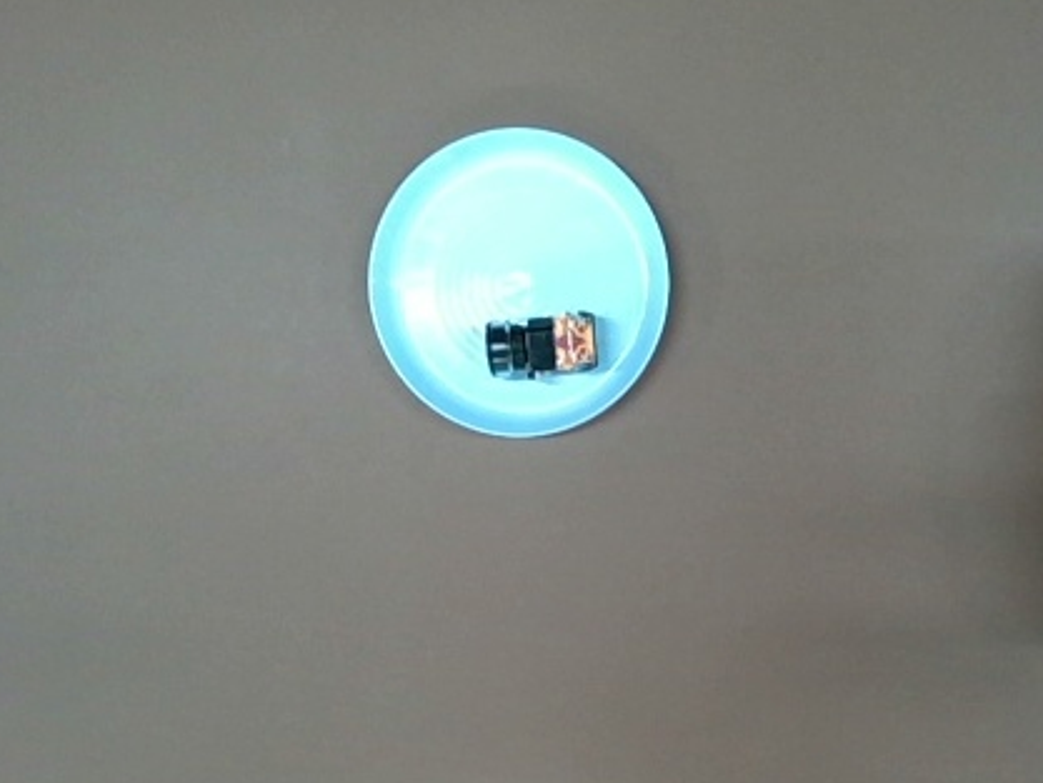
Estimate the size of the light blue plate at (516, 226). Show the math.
Physical size ≈ 18.6 cm
Opposite edges: (518, 128), (518, 436)
Size in pixels = 436 − 128 = 308 px
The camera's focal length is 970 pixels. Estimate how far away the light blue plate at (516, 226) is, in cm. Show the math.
Depth = focal length × physical size / size in pixels = 970 × 18.6 / 308 = 58.6 cm
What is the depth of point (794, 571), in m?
0.631
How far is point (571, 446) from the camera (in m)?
0.624
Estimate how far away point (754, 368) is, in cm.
61.3
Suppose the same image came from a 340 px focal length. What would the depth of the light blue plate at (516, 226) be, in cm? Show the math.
Depth = focal length × physical size / size in pixels = 340 × 18.6 / 308 = 20.5 cm
